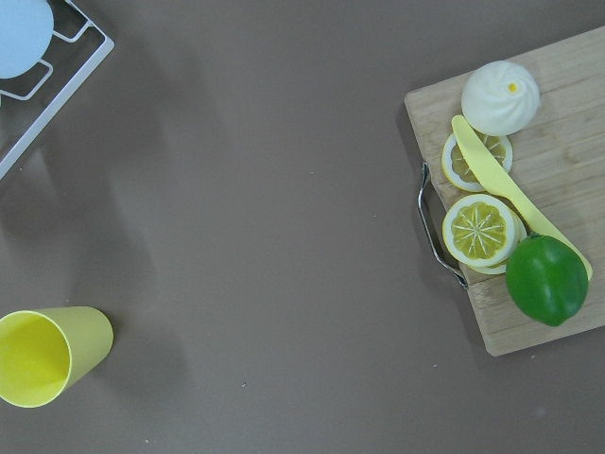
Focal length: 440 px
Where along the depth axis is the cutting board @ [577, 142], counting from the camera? 36.7 cm
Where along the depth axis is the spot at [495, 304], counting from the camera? 37.0 cm
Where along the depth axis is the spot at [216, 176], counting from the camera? 41.2 cm
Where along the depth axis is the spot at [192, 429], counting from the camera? 41.0 cm
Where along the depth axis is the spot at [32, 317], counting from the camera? 37.0 cm
